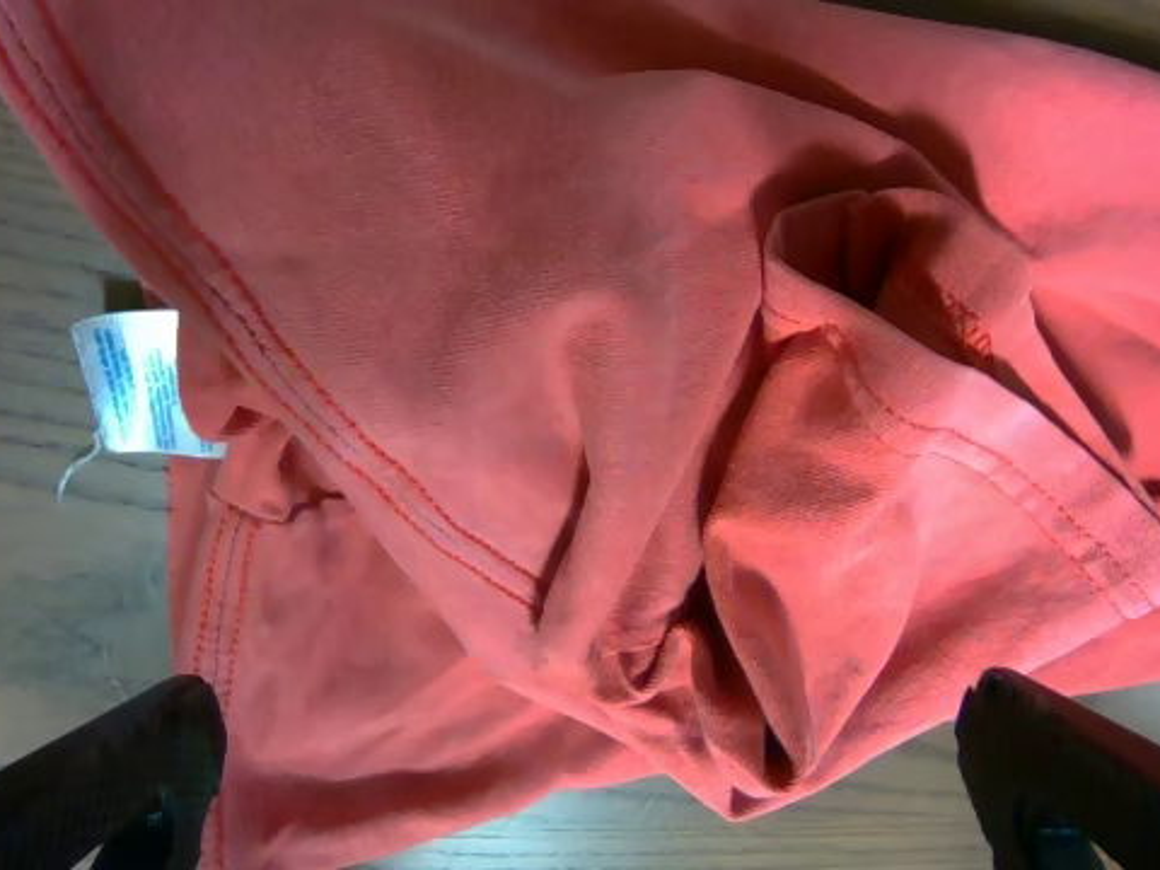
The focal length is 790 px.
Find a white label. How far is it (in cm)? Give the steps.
Position in the image: (141, 383)
Edges: (126, 313), (164, 453)
Size in pixels = sqrt((164 - 126)^2 + (453 - 313)^2) = 145 px
Real size ≈ 2.9 cm
Depth = focal length * real size / size in pixels = 790 * 2.9 / 145 = 15.8 cm
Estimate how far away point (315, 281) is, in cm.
15.0
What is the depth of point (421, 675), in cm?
19.0
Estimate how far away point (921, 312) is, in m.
0.17
